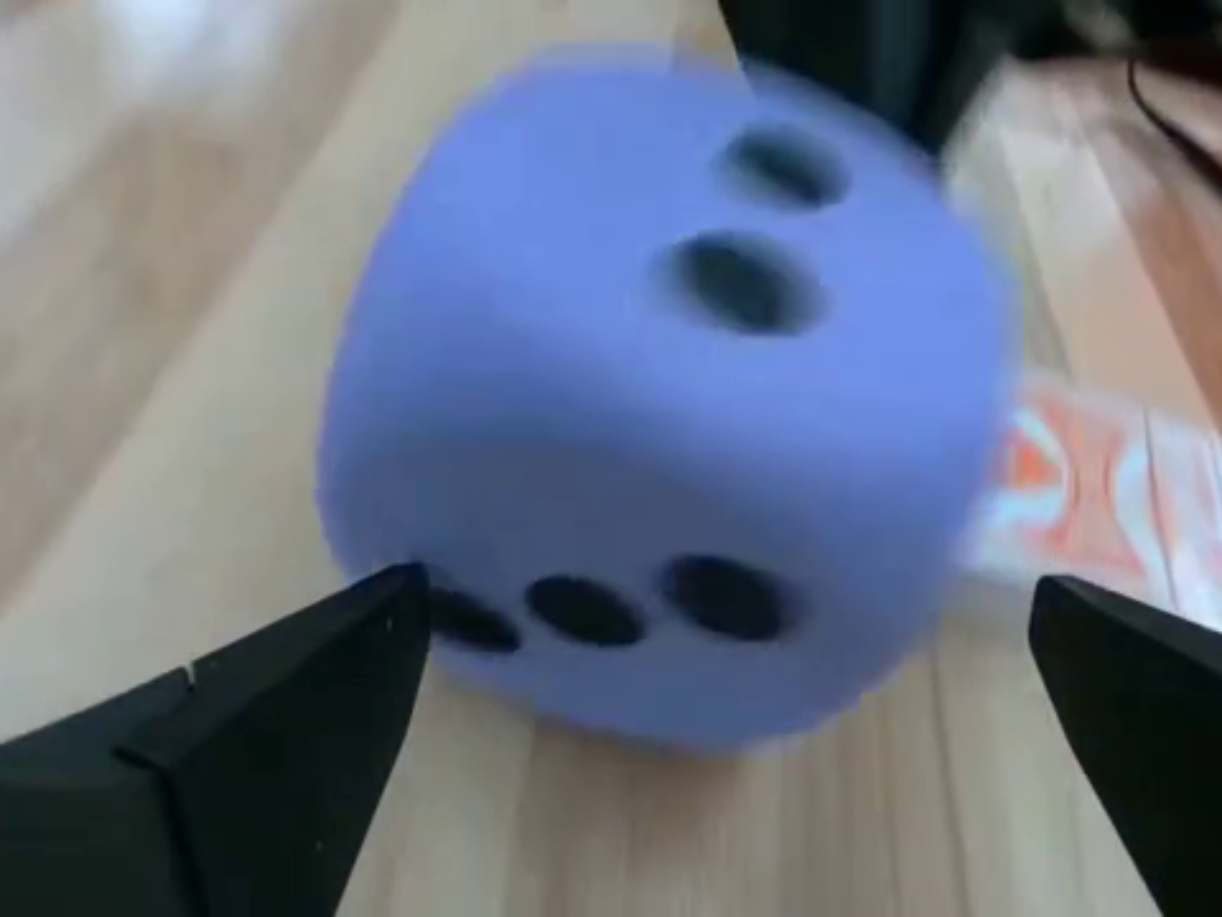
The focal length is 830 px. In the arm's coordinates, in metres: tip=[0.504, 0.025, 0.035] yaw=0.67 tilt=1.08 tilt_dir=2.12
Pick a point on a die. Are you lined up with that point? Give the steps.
Die: at (670, 380)
Where the gripper would land, going straight down: (737, 602)
Gap right in the image ~ -0.016 m
Gap up in the image ~ 0.007 m
Image right, in the arm's axes = (cos(yaw), sin(yaw)) = (cos(0.67), sin(0.67)) = (0.784, 0.621)
Image up, in the arm's axes = (-sin(yaw), cos(yaw)) = (-0.621, 0.784)
Move = gap right * image right + gap up * image up = -0.016 * (0.784, 0.621) + 0.007 * (-0.621, 0.784) = (-0.017, -0.004) m
New position = tip + move = (0.504, 0.025) + (-0.017, -0.004) = (0.487, 0.021) m
Length of the move = sqrt((-0.017)**2 + (-0.004)**2) = 0.017 m
Lined up (within 0.02 m)? 0.017 < 0.02, so yes
